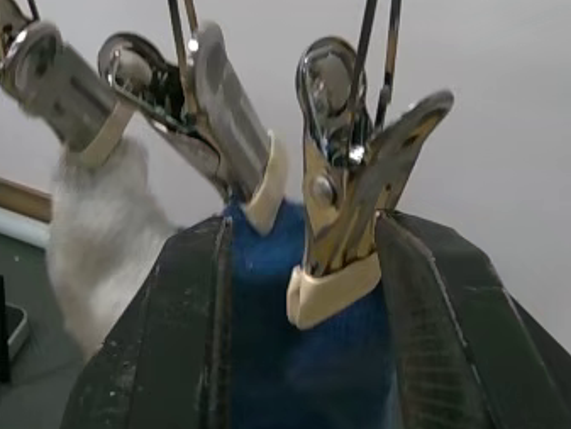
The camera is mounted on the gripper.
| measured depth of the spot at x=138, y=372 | 0.067 metres |
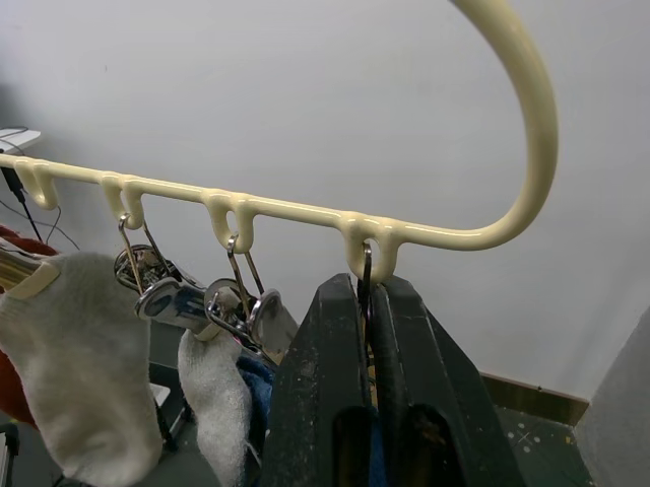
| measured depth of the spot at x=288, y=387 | 0.064 metres |
